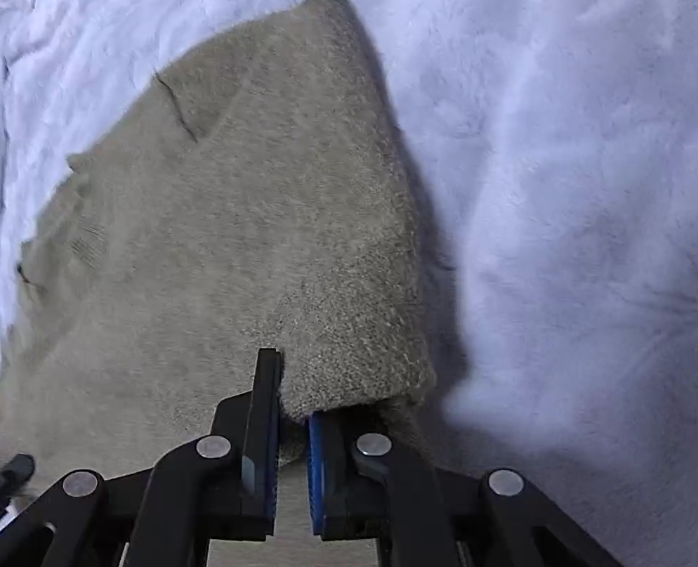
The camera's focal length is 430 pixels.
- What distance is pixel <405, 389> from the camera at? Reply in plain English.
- Seen from the camera, pixel <405, 389> lies at a depth of 10.1cm.
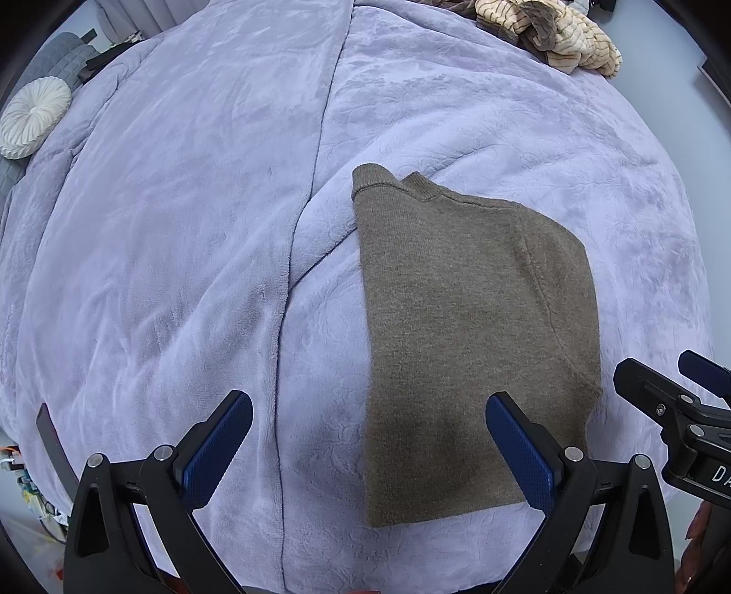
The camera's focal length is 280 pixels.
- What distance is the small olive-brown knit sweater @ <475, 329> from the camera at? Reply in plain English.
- Seen from the camera, the small olive-brown knit sweater @ <475, 329> lies at a depth of 19.8cm.
